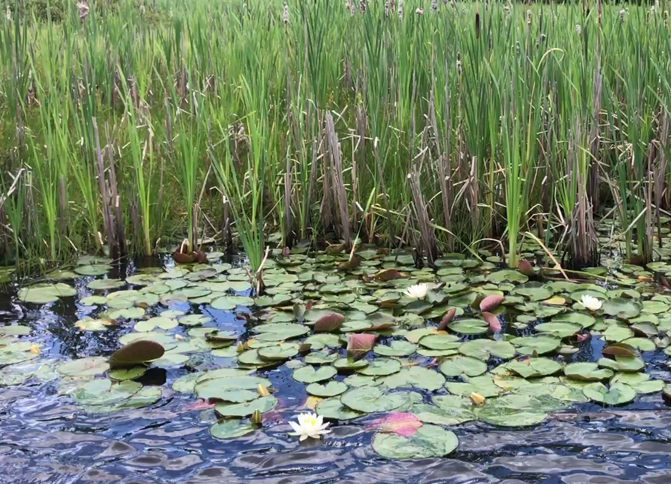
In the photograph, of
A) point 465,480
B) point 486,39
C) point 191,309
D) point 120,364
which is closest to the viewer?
point 465,480

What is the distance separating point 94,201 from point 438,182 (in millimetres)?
1593

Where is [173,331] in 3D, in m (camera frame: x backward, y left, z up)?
(-2.28, 0.55, -0.30)

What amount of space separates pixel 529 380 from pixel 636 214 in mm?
1214

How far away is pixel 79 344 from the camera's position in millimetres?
2186

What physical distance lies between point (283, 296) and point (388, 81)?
122cm

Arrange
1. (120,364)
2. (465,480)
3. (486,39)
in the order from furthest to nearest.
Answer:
(486,39) > (120,364) > (465,480)

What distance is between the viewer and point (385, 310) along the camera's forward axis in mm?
2432

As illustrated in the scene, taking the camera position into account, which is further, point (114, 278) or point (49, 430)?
point (114, 278)

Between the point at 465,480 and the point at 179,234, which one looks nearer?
the point at 465,480

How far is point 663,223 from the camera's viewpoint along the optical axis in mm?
3299

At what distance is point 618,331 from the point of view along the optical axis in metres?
2.17

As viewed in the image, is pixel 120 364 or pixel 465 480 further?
pixel 120 364

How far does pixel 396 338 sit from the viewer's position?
2.23 m

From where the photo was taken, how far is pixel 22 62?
2996 mm

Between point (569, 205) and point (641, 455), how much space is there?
1.30m

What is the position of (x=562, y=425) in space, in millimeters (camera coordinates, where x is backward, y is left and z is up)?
(-1698, -573, -464)

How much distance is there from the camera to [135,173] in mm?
2953

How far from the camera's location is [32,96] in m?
3.98

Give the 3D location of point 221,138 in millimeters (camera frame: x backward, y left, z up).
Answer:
(-3213, 545, 496)

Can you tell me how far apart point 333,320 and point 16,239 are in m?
1.34

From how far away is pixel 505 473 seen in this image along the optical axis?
1513 millimetres

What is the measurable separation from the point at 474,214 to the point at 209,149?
1.15 metres
